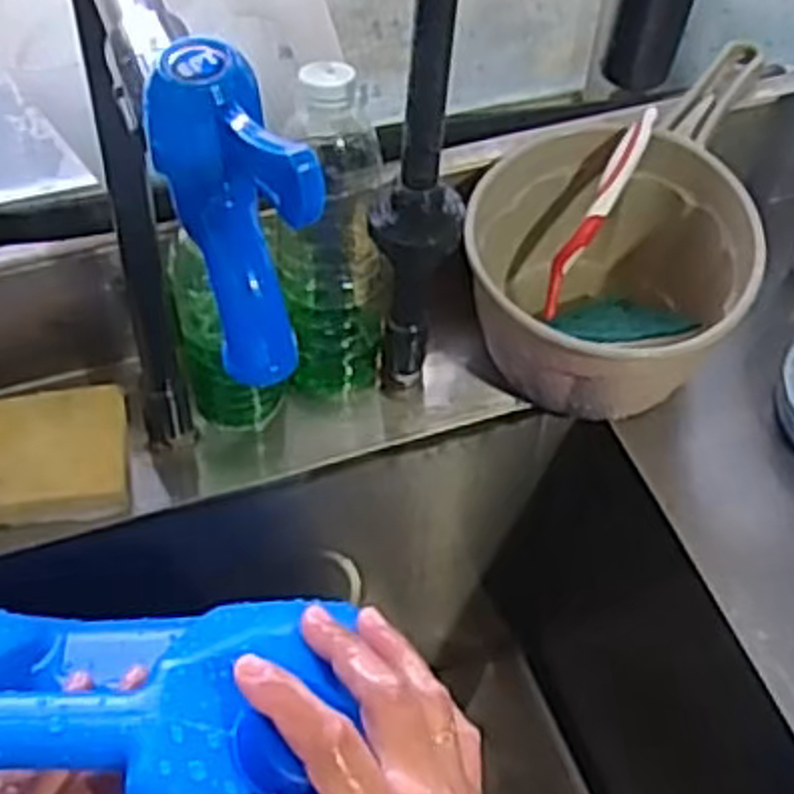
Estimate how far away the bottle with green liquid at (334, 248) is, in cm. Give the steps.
Endpoints: (323, 62), (330, 399)
Physical span ≈ 20.0 cm
Apparent span = √((330 - 323)² + (399 - 62)²) = 337 px
Focal length ≈ 1110 px
Distance from the camera = focal length · physical span / apparent span = 1110 · 20.0 / 337 = 65.9 cm
